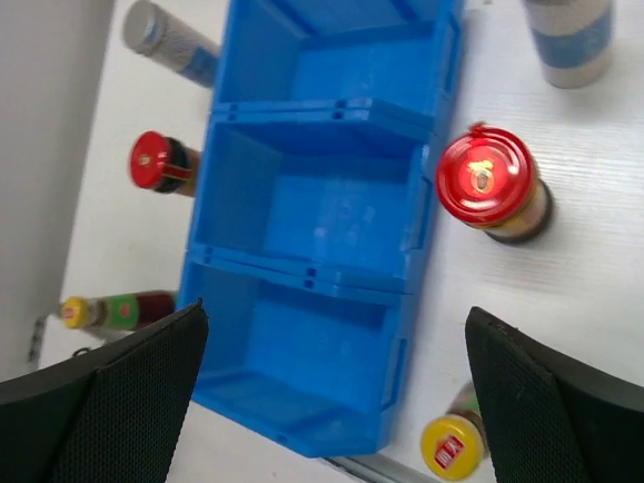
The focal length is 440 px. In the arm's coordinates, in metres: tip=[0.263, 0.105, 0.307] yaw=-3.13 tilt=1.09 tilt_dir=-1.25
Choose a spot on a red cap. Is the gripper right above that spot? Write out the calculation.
Red cap: at (485, 175)
Spot straight below the gripper: (509, 317)
Error right in the picture ≈ 0.014 m, ignoring height (the point only appears left of the landing spot because of the viewpoint)
Error up in the picture ≈ 0.094 m
Picture right, in the arm's axes = (cos(yaw), sin(yaw)) = (cos(-3.13), sin(-3.13)) = (-1.000, -0.012)
Picture up, in the arm's axes = (-sin(yaw), cos(yaw)) = (0.012, -1.000)
Move = error right × picture right + error up × picture up = 0.014 × (-1.000, -0.012) + 0.094 × (0.012, -1.000) = (-0.013, -0.094) m
New position = tip + move = (0.263, 0.105) + (-0.013, -0.094) = (0.250, 0.011) m
Length of the move = √((-0.013)² + (-0.094)²) = 0.095 m
Lined up (within 0.02 m)? 0.095 ≥ 0.02, so no
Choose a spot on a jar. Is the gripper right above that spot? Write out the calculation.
Jar: at (454, 442)
Spot straight below the gripper: (509, 317)
Error right in the picture ≈ 0.005 m, ignoring height (the point only appears left of the landing spot because of the viewpoint)
Error up in the picture ≈ -0.067 m
Picture right, in the arm's axes = (cos(yaw), sin(yaw)) = (cos(-3.13), sin(-3.13)) = (-1.000, -0.012)
Picture up, in the arm's axes = (-sin(yaw), cos(yaw)) = (0.012, -1.000)
Move = error right × picture right + error up × picture up = 0.005 × (-1.000, -0.012) + (-0.067) × (0.012, -1.000) = (-0.006, 0.067) m
New position = tip + move = (0.263, 0.105) + (-0.006, 0.067) = (0.257, 0.172) m
Length of the move = √((-0.006)² + 0.067²) = 0.067 m
Lined up (within 0.02 m)? 0.067 ≥ 0.02, so no
